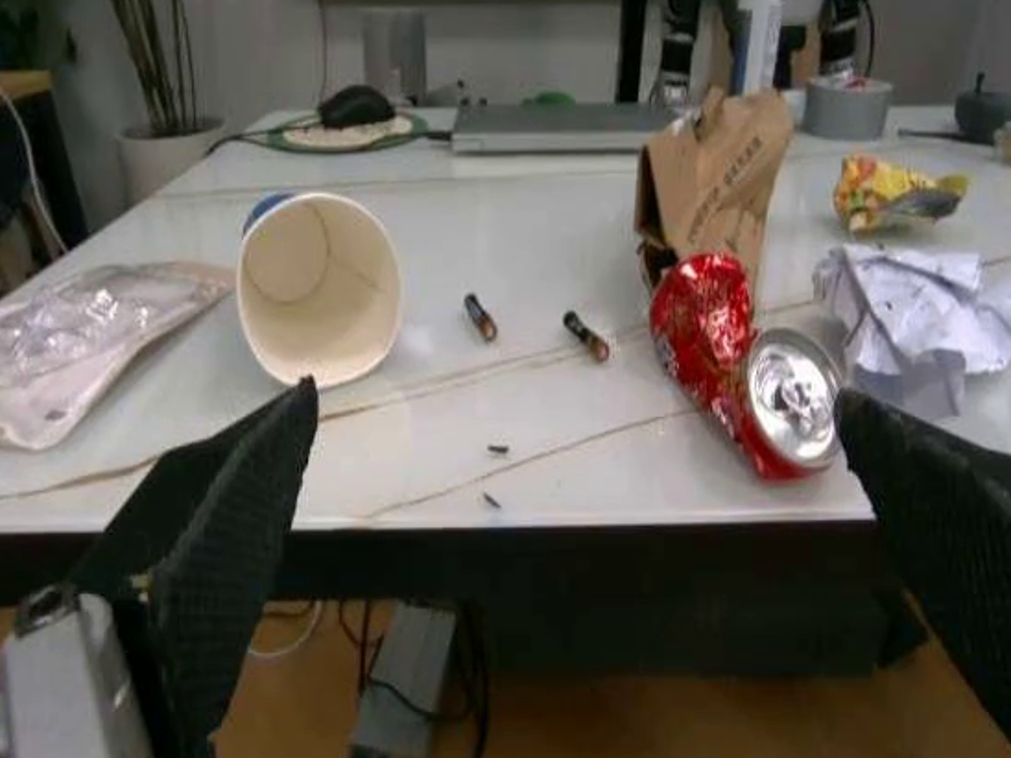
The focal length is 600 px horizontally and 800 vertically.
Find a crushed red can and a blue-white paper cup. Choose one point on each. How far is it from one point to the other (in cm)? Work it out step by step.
Crushed red can: pixel (748, 362), depth ≈ 28.0 cm
Blue-white paper cup: pixel (318, 286), depth ≈ 35.8 cm
Offset across the image ≈ 23.1 cm
Depth offset = 35.8 - 28.0 = 7.8 cm
Straight-line distance = sqrt(offset across the image^2 + depth offset^2) = sqrt(23.1^2 + 7.8^2) = 24.4 cm
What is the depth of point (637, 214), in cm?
39.6
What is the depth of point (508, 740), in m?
1.06
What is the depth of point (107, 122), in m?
2.50
